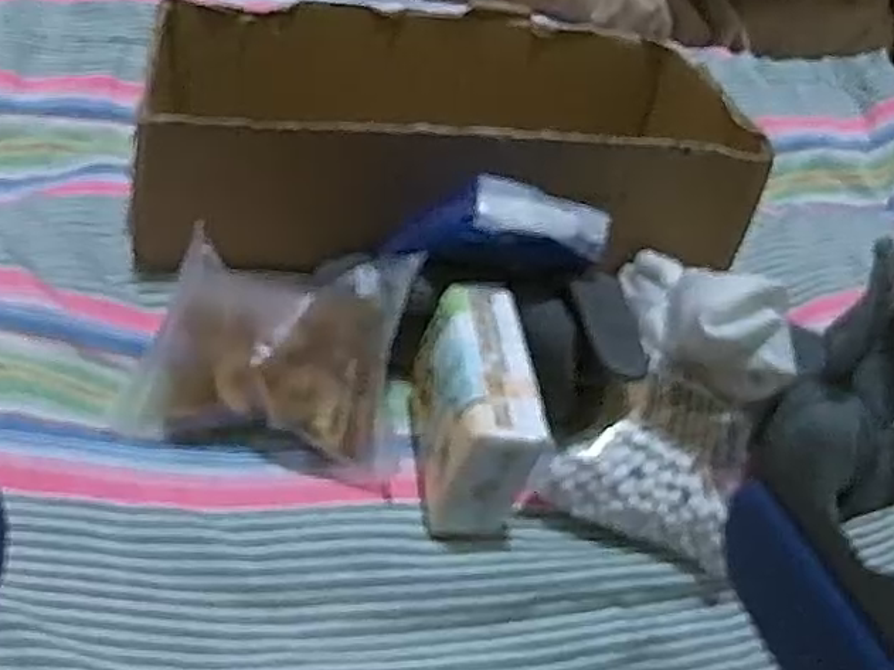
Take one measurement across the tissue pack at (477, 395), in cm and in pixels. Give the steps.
True size ≈ 7.8 cm
Edges: (464, 286), (495, 538)
Size in the image = √((495 - 464)² + (538 - 286)²) = 254 px
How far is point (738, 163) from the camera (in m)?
0.331
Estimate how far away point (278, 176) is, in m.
0.310
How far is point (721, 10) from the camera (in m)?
0.604
